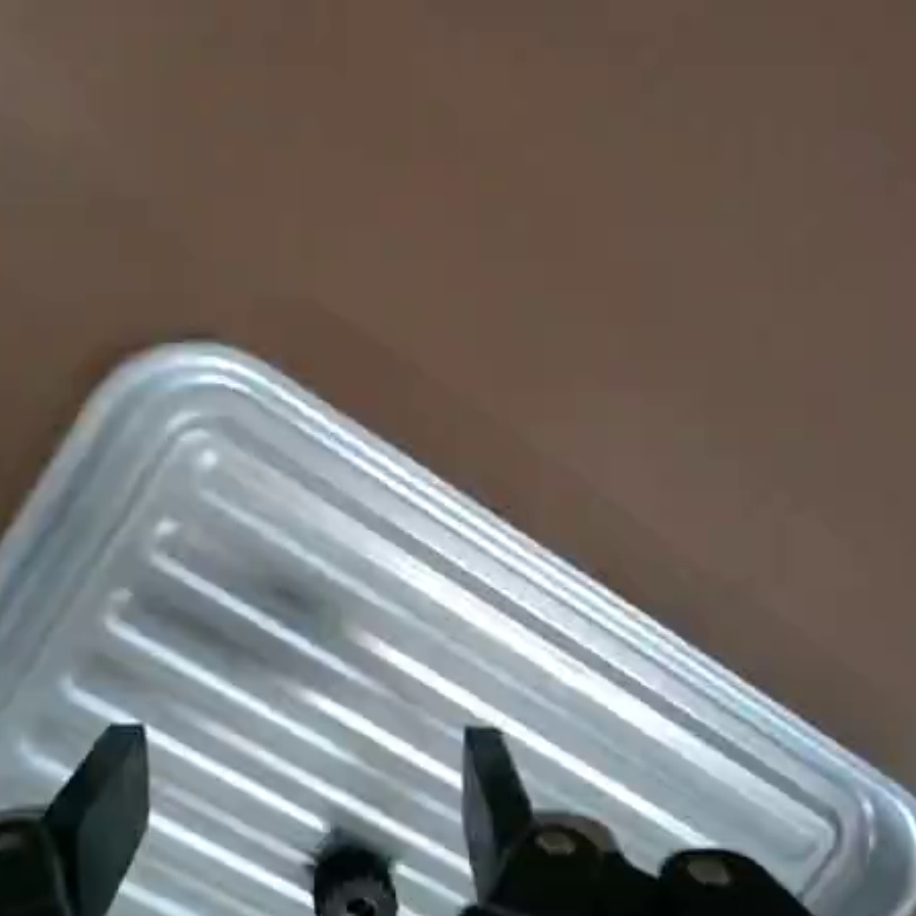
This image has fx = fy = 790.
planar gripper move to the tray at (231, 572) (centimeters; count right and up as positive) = -2.2, 2.8
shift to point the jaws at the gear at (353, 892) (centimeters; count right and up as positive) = 0.9, -5.4
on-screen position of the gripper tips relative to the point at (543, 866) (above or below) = above
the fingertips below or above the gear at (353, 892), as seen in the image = above
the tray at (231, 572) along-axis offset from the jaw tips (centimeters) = 4.3
